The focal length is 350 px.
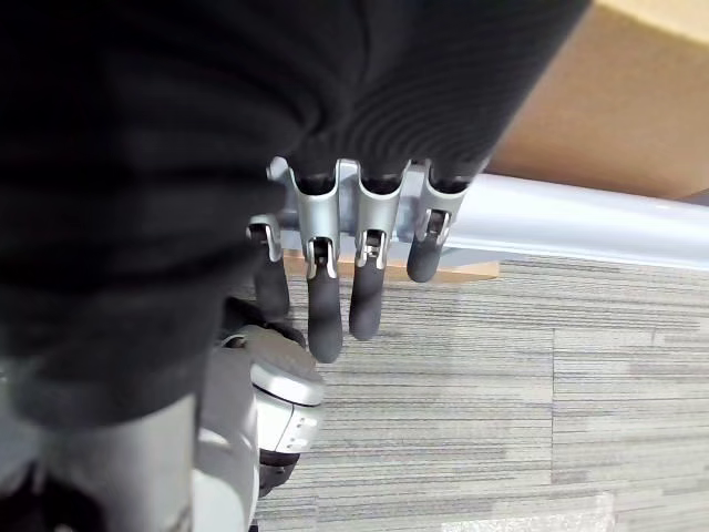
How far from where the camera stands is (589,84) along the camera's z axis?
3.35 inches

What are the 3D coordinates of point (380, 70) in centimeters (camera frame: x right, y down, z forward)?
(0.7, -3.8, 6.2)

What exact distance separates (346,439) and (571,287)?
49.8 centimetres

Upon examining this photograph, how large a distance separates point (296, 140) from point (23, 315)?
0.06 meters

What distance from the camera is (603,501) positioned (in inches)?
26.58

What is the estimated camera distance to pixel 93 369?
72 millimetres

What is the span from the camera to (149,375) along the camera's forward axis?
79 mm

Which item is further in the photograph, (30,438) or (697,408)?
(697,408)

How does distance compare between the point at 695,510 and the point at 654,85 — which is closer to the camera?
the point at 654,85

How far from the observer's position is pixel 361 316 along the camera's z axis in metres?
0.15

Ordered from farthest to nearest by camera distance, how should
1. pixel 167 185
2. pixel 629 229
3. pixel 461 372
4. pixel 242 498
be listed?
pixel 461 372 > pixel 242 498 > pixel 629 229 > pixel 167 185

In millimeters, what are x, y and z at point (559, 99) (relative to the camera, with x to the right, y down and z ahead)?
(60, -50, 96)

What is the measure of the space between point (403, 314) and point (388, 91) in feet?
1.82

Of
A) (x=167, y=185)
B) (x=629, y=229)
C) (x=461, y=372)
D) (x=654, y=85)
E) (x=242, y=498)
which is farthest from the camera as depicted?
(x=461, y=372)

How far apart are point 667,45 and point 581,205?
0.07m

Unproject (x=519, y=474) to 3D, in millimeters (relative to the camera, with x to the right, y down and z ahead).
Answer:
(331, 353, 647)

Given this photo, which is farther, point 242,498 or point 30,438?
point 242,498

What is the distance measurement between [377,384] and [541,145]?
0.53 meters

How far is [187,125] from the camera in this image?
0.06m

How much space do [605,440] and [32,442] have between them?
874 millimetres

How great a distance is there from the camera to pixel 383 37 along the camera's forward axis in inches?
2.19

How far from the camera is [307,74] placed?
60 millimetres

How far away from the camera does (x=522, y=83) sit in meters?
0.06
